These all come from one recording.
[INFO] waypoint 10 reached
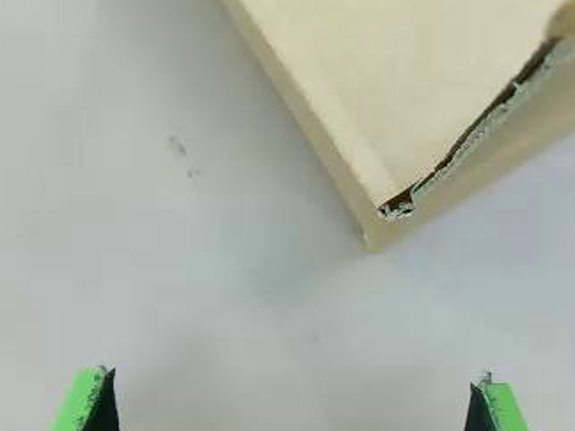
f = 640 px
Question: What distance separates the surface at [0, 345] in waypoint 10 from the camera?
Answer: In camera coordinates, the surface at [0, 345] in waypoint 10 has a depth of 9.8 in.

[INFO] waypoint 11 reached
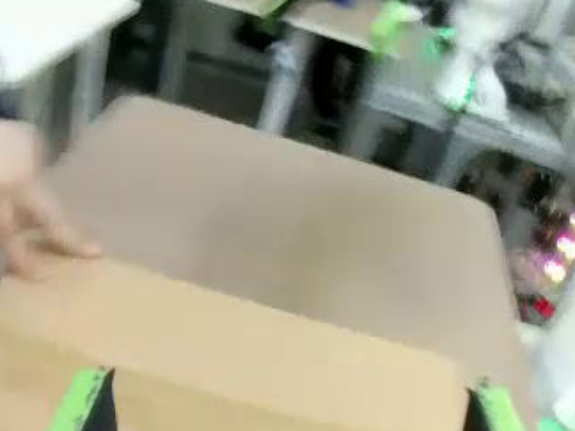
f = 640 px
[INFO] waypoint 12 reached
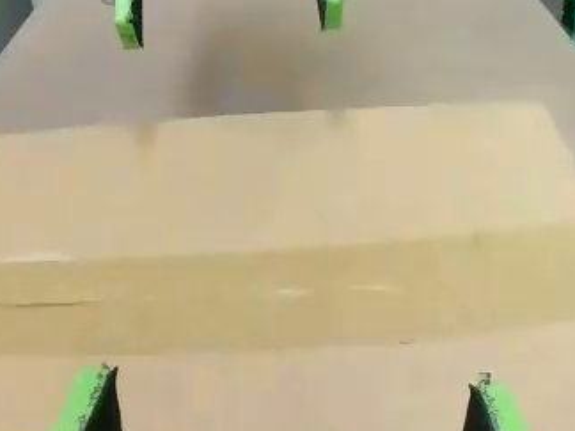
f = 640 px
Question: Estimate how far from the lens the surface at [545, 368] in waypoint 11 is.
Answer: From the lens, the surface at [545, 368] in waypoint 11 is about 32.0 in away.

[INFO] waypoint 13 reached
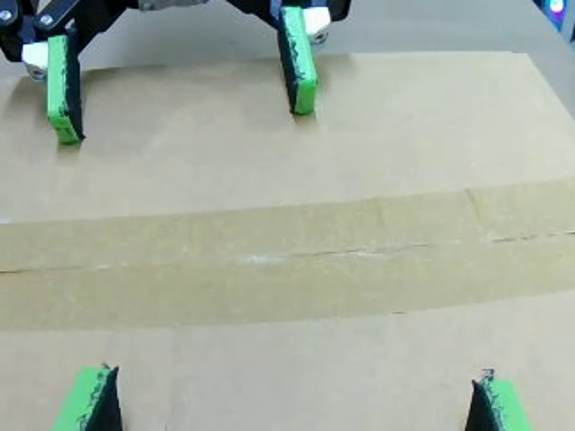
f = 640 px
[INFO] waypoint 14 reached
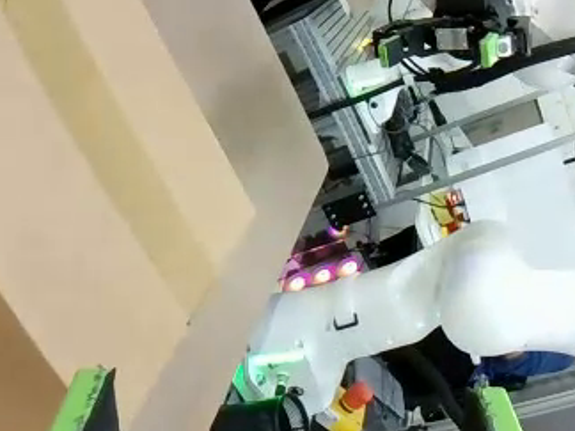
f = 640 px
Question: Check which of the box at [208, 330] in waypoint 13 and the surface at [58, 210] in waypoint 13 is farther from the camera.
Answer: Ranking the box at [208, 330] in waypoint 13 and the surface at [58, 210] in waypoint 13 by depth, the farther comes out as the surface at [58, 210] in waypoint 13.

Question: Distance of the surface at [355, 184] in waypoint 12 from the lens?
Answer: Relative to the camera, the surface at [355, 184] in waypoint 12 sits at a depth of 10.6 in.

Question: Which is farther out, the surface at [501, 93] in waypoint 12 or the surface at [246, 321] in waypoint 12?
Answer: From the camera's viewpoint, the farther of the surface at [501, 93] in waypoint 12 and the surface at [246, 321] in waypoint 12 is the surface at [501, 93] in waypoint 12.

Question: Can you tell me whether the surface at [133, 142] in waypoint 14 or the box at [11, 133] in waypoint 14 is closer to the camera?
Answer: Of the two, the surface at [133, 142] in waypoint 14 and the box at [11, 133] in waypoint 14, the one nearest the camera is the box at [11, 133] in waypoint 14.

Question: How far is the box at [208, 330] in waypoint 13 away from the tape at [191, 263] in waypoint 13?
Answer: The box at [208, 330] in waypoint 13 and the tape at [191, 263] in waypoint 13 sit about 1.0 in from each other.

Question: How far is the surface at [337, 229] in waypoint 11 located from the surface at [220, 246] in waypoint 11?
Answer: Measured point to point, the surface at [337, 229] in waypoint 11 and the surface at [220, 246] in waypoint 11 are 6.5 in apart.

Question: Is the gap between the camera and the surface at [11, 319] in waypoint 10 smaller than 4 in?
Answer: no

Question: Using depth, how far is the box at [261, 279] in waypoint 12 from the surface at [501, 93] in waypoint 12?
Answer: As the crow flies, the box at [261, 279] in waypoint 12 to the surface at [501, 93] in waypoint 12 is 14.3 in.

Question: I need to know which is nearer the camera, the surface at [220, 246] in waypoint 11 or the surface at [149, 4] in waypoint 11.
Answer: Depth-wise, of the surface at [220, 246] in waypoint 11 and the surface at [149, 4] in waypoint 11, the nearer is the surface at [220, 246] in waypoint 11.

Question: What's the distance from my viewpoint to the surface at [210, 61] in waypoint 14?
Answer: Along the camera's viewing axis, the surface at [210, 61] in waypoint 14 is 29.8 in out.

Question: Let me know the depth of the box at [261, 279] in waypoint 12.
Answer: The picture puts the box at [261, 279] in waypoint 12 at a depth of 9.1 in.

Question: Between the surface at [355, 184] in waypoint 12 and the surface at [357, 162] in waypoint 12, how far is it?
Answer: The Euclidean distance from the surface at [357, 162] in waypoint 12 to the surface at [355, 184] in waypoint 12 measures 0.6 in.

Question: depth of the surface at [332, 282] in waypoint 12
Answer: The camera sees the surface at [332, 282] in waypoint 12 at a depth of 9.0 in.

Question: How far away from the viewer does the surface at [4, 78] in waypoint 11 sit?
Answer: From where the picture was taken, the surface at [4, 78] in waypoint 11 is about 36.8 in away.

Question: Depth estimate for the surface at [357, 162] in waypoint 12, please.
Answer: The depth of the surface at [357, 162] in waypoint 12 is 11.0 in.

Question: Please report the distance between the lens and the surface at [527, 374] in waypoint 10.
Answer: From the lens, the surface at [527, 374] in waypoint 10 is about 9.0 in away.

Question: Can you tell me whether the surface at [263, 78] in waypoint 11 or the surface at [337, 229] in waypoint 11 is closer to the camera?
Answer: Of the surface at [263, 78] in waypoint 11 and the surface at [337, 229] in waypoint 11, the lower depth value goes to the surface at [337, 229] in waypoint 11.

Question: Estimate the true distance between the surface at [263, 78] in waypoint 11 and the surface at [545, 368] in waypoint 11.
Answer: distance from the surface at [263, 78] in waypoint 11 to the surface at [545, 368] in waypoint 11 is roughly 102.2 in

